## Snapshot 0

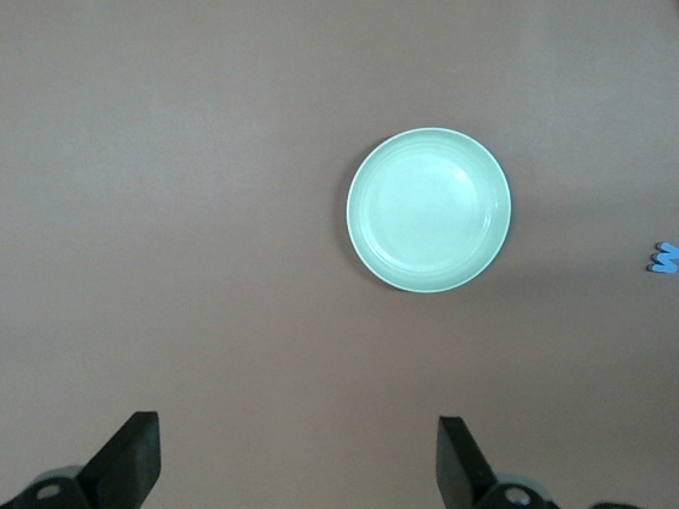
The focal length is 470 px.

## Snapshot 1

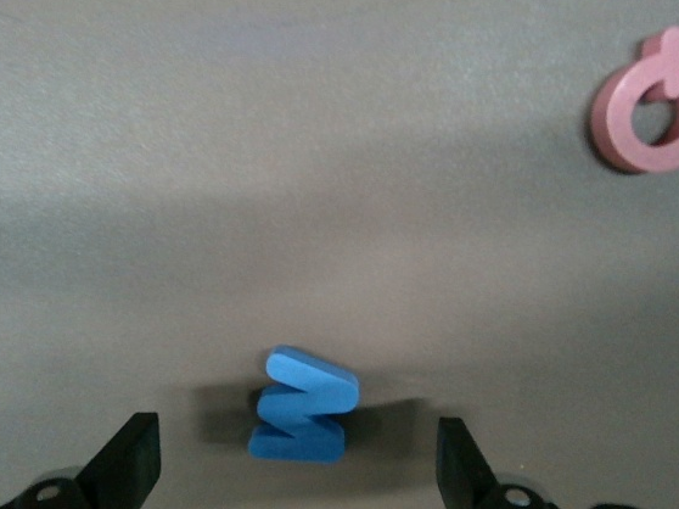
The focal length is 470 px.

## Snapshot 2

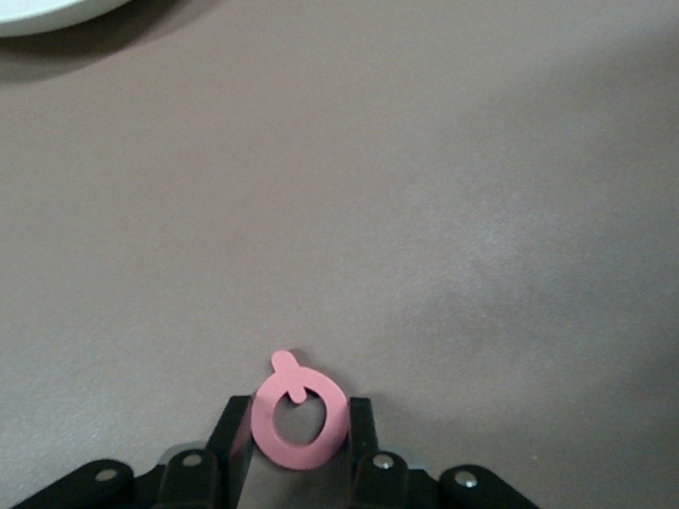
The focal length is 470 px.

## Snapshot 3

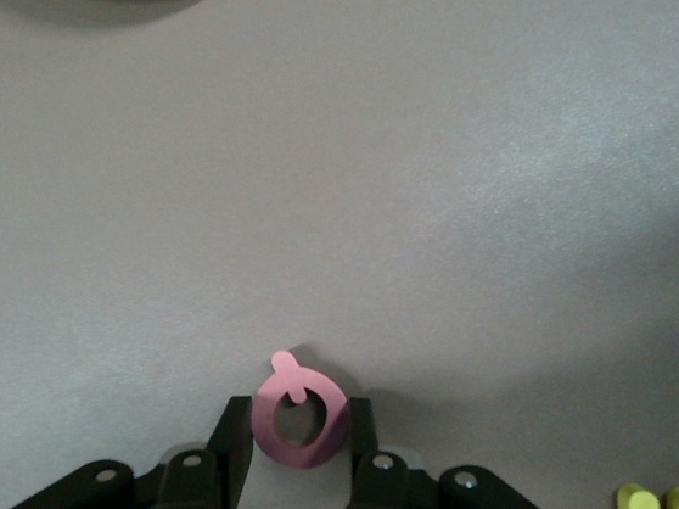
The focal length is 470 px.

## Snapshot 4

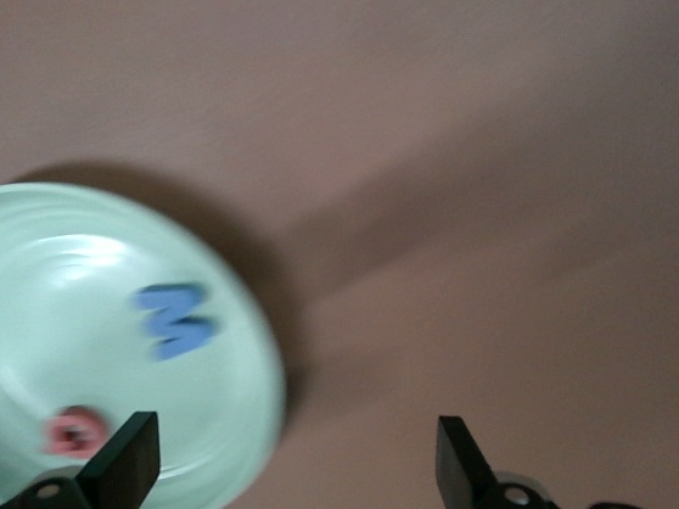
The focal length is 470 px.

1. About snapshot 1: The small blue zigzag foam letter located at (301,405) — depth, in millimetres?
Roughly 150mm.
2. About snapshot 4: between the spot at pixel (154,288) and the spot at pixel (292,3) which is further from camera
The spot at pixel (154,288) is further away.
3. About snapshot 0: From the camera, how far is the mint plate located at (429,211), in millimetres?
594mm, roughly.
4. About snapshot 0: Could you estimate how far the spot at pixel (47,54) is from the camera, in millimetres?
557mm or so.
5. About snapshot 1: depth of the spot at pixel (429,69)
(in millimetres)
139mm, roughly.
